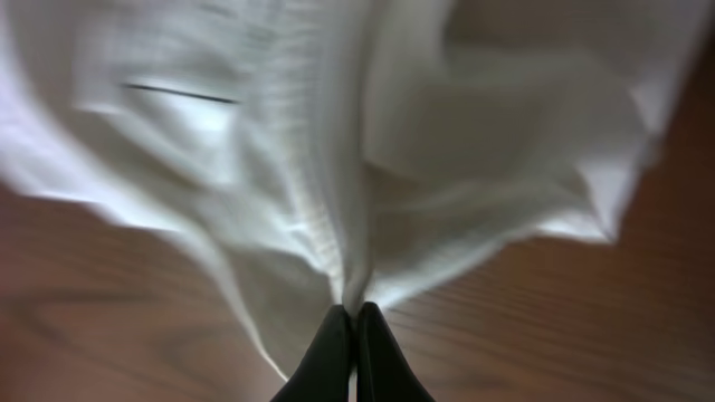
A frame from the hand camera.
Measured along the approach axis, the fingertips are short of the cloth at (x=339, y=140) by 3 in.
